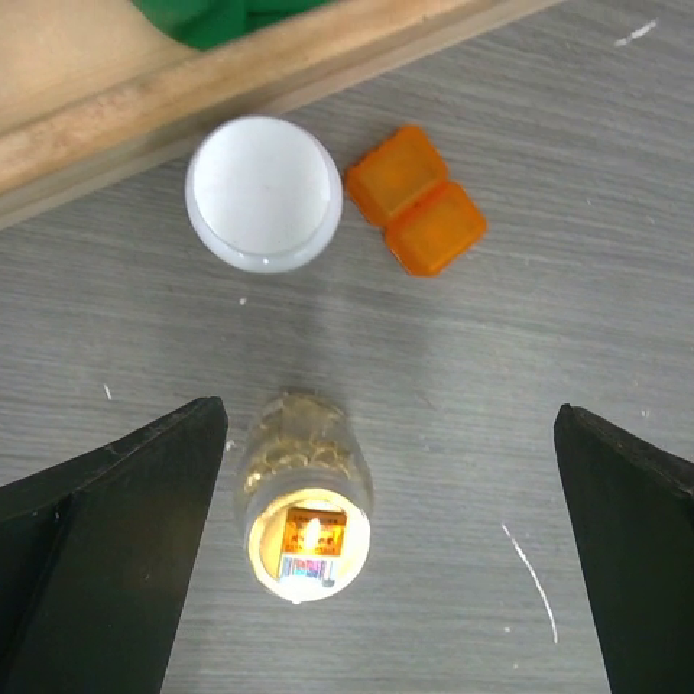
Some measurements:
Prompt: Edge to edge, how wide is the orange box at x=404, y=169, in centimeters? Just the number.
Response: 2.7

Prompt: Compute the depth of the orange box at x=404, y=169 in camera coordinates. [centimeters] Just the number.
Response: 23.0

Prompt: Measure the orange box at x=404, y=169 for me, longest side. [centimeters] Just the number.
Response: 3.9

